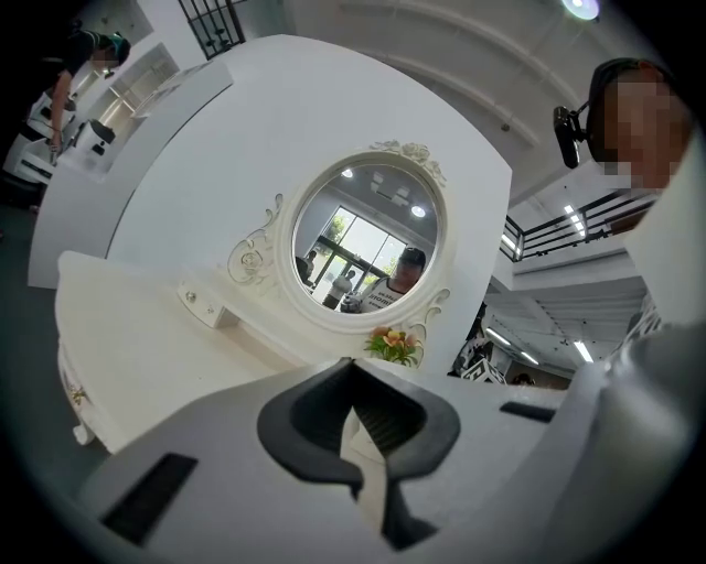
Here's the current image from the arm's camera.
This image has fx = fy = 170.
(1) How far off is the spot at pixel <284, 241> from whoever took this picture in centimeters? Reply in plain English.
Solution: 46.6 centimeters from the camera.
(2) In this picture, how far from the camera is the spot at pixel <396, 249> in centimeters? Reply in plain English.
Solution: It's roughly 52.3 centimeters from the lens.
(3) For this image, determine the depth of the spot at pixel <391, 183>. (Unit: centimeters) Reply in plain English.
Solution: 54.7 centimeters, roughly.
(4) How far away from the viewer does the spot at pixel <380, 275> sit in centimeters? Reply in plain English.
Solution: Close to 50.8 centimeters.
